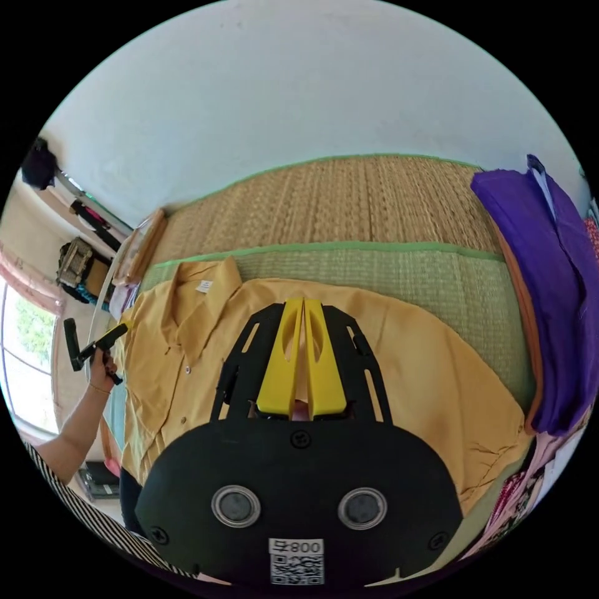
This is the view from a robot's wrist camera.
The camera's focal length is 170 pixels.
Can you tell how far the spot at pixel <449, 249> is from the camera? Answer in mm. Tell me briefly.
Looks like 165 mm.

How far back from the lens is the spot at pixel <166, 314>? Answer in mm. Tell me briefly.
272 mm from the camera.

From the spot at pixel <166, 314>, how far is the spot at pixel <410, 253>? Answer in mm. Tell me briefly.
approx 406 mm

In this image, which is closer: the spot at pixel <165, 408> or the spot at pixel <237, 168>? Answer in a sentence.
The spot at pixel <165, 408> is nearer.

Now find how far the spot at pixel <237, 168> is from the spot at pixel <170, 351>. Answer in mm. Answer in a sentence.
I'd say 452 mm.

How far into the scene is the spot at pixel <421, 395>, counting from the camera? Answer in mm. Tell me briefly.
Approximately 130 mm.

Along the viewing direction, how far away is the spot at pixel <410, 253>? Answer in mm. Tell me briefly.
Approximately 183 mm.

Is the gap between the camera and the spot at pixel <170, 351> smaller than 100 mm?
No.

